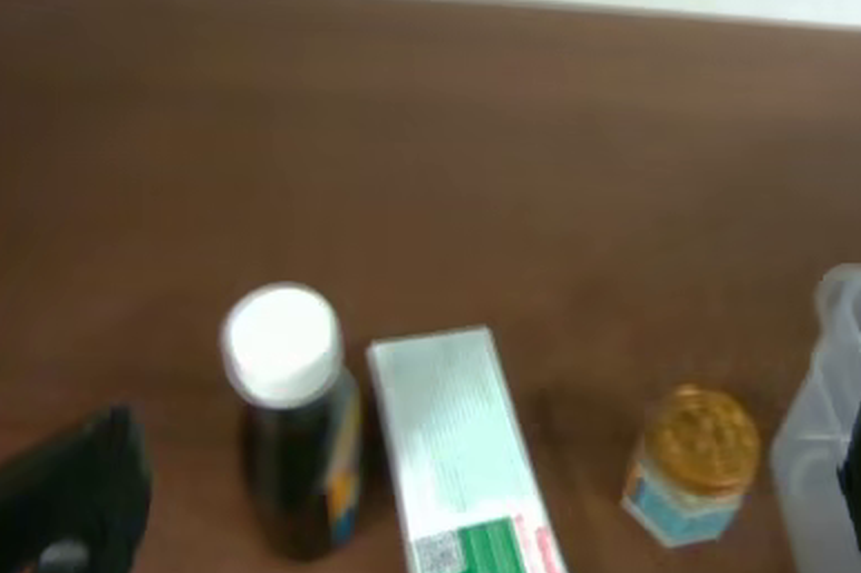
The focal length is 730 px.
Input: Is the white cap at (282, 346) too wide for a 0.8in grip? Reply YES or NO.
Output: YES.
Input: Looking at the gripper camera image, is the small gold-lidded jar wider than 1in? Reply YES or NO.
Output: YES.
Input: quick one: does the white cap at (282, 346) move right or left to get to the small gold-lidded jar?
Output: Right.
Input: Measured against the box at (480, 540), does the small gold-lidded jar sit left or right in the frame?
Output: Right.
Input: In the image, going from the box at (480, 540) to the small gold-lidded jar, is the direction up or down?
Output: Up.
Input: To bring the small gold-lidded jar over to the white cap at (282, 346), does the robot need to move it down or up in the image?
Output: Up.
